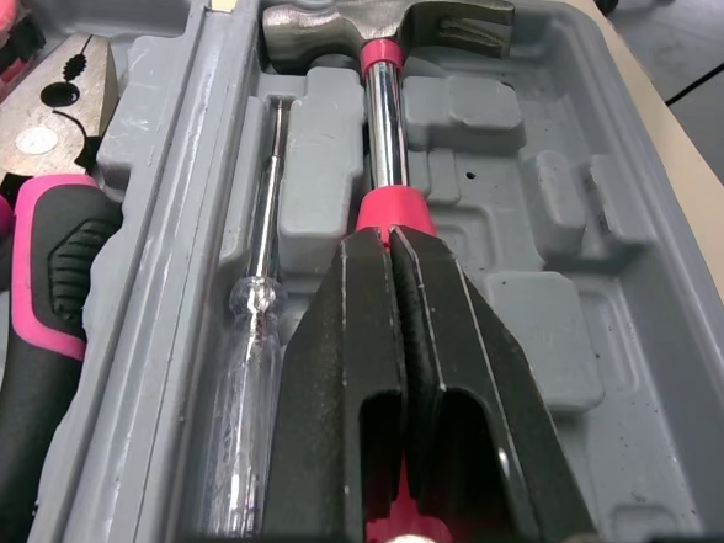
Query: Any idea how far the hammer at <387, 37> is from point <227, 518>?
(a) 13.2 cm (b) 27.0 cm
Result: a
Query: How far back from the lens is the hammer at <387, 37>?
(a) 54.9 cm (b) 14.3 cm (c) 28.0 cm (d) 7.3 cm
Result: b
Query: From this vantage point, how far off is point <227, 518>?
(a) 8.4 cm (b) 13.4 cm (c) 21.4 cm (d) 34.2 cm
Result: a
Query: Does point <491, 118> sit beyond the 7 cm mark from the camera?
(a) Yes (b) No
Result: a
